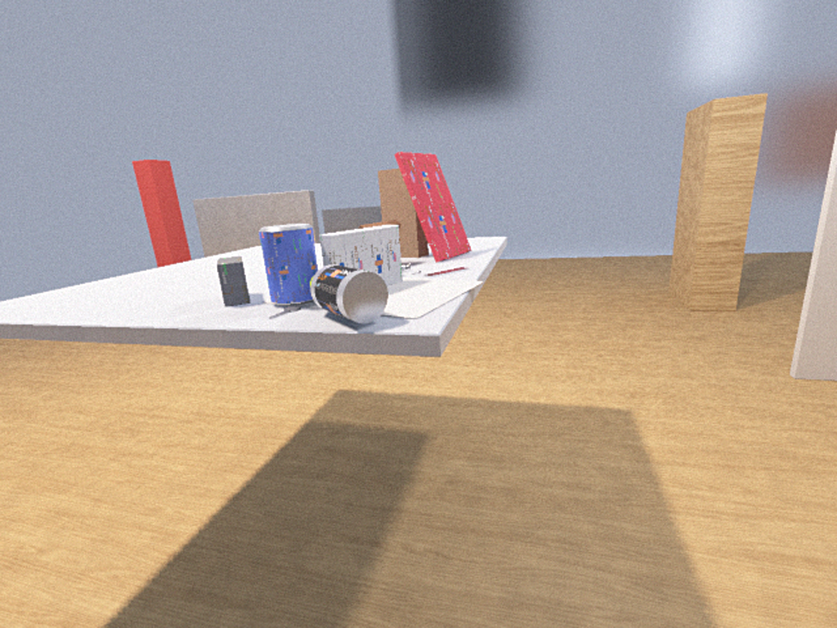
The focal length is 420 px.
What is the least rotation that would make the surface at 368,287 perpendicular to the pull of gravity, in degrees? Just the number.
90

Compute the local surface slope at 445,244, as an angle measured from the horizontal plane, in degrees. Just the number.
69

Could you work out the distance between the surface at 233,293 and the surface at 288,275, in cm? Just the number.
11

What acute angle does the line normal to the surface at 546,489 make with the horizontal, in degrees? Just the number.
90

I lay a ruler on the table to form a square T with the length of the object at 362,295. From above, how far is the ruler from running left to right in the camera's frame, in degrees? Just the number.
36

